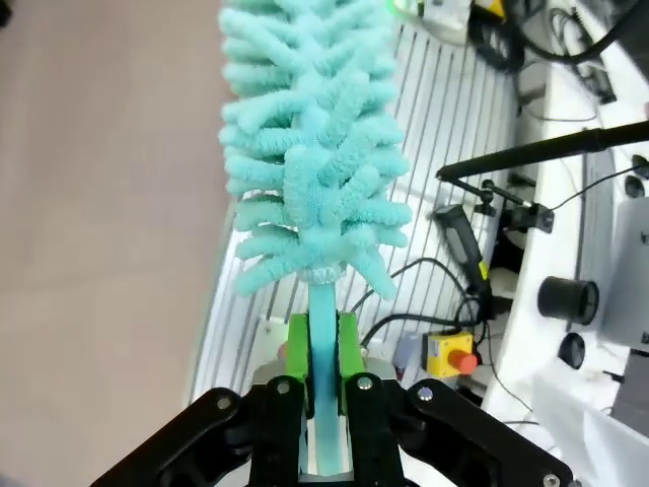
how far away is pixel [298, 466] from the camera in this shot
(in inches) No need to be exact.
3 inches.
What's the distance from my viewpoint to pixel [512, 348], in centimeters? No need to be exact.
59 centimeters.
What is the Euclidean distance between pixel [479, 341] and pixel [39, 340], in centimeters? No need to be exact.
72 centimeters.
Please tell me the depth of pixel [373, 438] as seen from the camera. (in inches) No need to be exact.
3 inches.
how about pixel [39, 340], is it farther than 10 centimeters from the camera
Yes.
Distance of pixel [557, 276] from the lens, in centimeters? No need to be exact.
62 centimeters.
